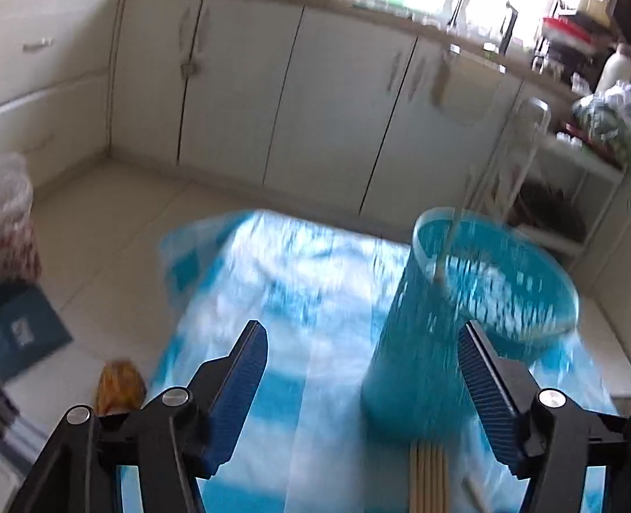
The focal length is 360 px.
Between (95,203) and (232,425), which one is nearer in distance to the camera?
(232,425)

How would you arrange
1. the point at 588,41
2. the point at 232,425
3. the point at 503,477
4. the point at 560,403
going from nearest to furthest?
the point at 560,403, the point at 232,425, the point at 503,477, the point at 588,41

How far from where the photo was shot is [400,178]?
1177mm

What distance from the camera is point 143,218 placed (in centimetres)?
110.8

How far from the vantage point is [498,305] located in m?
0.264

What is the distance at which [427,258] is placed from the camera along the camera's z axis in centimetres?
19.4

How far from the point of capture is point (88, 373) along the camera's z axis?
0.638 metres

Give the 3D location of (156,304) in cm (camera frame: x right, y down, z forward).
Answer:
(-41.4, 12.7, 85.7)

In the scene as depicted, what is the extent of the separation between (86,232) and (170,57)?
0.664 meters

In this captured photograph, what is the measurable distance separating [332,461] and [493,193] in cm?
104.6

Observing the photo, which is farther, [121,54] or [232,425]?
[121,54]

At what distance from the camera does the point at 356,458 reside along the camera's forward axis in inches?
9.38

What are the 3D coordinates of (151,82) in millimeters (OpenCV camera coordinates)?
(-634, -629, 1121)

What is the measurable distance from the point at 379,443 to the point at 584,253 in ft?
3.609

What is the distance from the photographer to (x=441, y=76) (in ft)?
2.952

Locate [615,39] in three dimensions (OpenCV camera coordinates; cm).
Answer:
(124.8, -92.2, 89.3)

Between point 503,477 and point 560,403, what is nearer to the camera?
point 560,403

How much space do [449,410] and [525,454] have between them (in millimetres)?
178

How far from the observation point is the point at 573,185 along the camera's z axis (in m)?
1.007

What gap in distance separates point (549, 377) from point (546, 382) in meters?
0.012

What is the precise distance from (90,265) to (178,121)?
2.048ft

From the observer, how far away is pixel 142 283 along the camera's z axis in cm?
89.9

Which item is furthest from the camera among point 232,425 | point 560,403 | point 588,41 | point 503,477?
point 588,41
